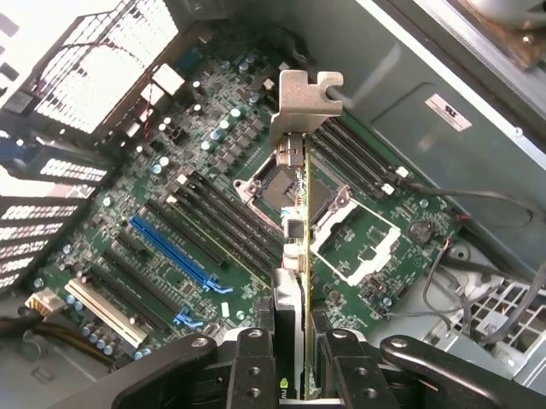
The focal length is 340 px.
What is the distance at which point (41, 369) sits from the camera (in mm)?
262

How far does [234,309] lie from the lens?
318 mm

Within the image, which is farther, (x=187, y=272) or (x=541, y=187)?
(x=187, y=272)

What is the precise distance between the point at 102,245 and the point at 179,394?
0.260 metres

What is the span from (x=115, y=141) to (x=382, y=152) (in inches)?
9.74

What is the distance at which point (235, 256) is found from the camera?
30.7cm

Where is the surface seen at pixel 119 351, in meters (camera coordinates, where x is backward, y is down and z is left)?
(-0.314, 0.135, 0.144)

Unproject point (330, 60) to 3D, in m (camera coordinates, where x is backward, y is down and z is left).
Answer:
(-0.274, -0.121, -0.048)

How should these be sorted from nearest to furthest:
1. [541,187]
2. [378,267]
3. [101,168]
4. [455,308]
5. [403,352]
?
[403,352] → [541,187] → [378,267] → [101,168] → [455,308]

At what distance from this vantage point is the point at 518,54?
13.38 inches

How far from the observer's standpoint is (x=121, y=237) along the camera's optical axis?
30.6 centimetres

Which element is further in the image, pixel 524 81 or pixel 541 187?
pixel 524 81

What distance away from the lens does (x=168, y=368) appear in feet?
0.285

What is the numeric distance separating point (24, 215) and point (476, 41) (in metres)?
0.444

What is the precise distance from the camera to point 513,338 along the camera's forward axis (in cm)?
27.0

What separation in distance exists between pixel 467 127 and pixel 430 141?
0.156ft

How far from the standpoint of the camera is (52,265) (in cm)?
31.4

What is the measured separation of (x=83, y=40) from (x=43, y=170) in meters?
0.089

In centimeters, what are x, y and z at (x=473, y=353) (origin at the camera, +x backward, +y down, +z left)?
(-24.3, 10.6, -14.7)

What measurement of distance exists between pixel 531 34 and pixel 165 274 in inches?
17.06

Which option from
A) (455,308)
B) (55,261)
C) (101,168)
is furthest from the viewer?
(455,308)

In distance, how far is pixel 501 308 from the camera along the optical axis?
11.88 inches

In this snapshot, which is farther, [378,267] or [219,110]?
[219,110]
